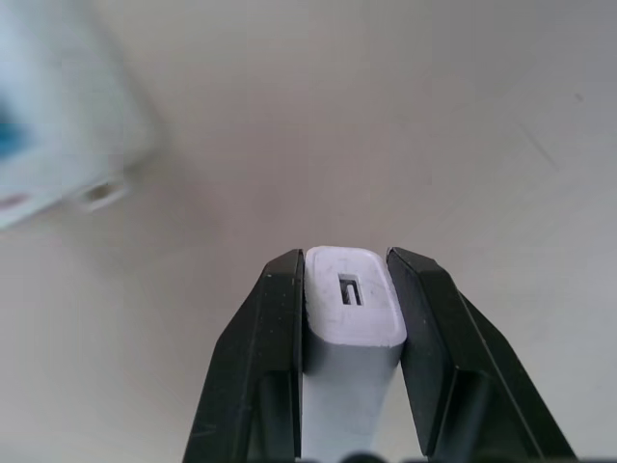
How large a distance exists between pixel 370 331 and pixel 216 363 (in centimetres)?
3.2

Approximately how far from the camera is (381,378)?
0.08 metres

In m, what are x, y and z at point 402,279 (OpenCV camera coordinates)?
(0.021, 0.011, 0.086)

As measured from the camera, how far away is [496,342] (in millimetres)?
65

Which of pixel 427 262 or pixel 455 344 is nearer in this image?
pixel 455 344

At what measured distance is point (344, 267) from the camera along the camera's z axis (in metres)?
0.09

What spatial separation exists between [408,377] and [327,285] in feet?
0.09

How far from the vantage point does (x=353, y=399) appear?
0.09 meters

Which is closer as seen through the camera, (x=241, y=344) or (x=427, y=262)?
(x=241, y=344)

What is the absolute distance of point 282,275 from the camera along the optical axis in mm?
81

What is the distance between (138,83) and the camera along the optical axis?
106mm

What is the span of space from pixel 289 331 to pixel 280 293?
1.1 centimetres

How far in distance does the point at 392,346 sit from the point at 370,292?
0.01m

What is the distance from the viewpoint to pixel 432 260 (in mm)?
88

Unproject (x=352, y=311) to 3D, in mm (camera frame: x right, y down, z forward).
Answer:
(9, 17, 82)

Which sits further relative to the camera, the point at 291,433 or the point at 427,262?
the point at 427,262

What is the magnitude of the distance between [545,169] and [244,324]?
103 mm

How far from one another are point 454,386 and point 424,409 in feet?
0.04

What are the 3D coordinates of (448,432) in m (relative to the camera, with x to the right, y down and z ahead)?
(0.025, 0.035, 0.066)

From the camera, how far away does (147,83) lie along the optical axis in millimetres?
106

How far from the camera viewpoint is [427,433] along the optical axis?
0.07m
